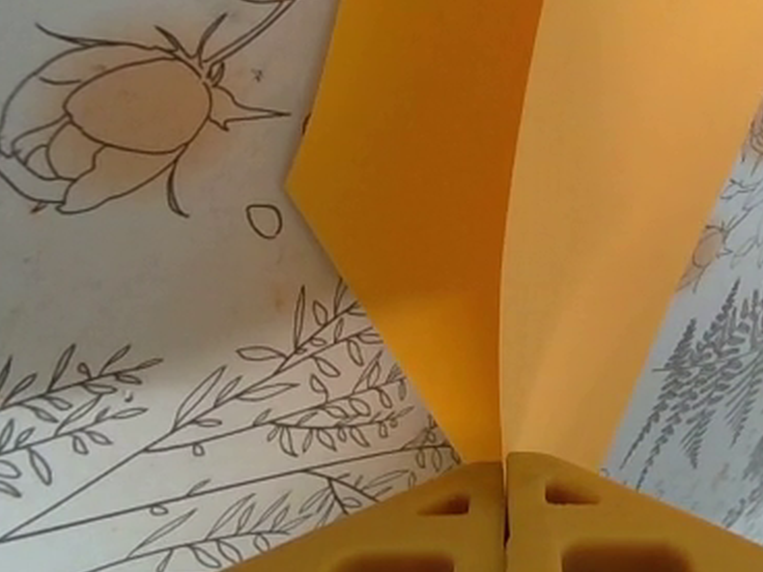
Question: Find the left/right offset of the paper at column 666, row 9 relative to the tips of the gripper. [millimetres] No need to be exact.
Answer: Right 21 mm

Question: Measured only along the gripper's pointing direction, how far away from the fingertips is the paper at column 666, row 9 in millimetres? No need to be exact.
Answer: 38 mm

